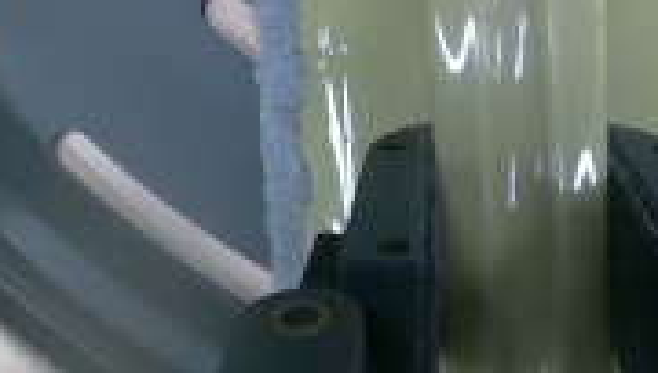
Query: Say the depth of the scrubber at x=498, y=16.
Result: 3.4 inches.
Query: Assess if the spot at x=626, y=338 is at a larger distance from the camera than the spot at x=56, y=45. True or false?
Result: False.
Query: is the spot at x=199, y=243 behind the spot at x=447, y=100 depth-wise
True or false?
Result: True.
Query: Work out how far the spot at x=484, y=34 is from the camera's viewpoint.
Result: 3.4 inches.
Query: How far from the camera would you say the spot at x=268, y=137 is?
Result: 5.3 inches.
Query: Determine the distance from the spot at x=447, y=100 to the scrubber at x=498, y=16.
Result: 0.4 inches.
Query: The spot at x=20, y=63 — depth?
Result: 6.4 inches.
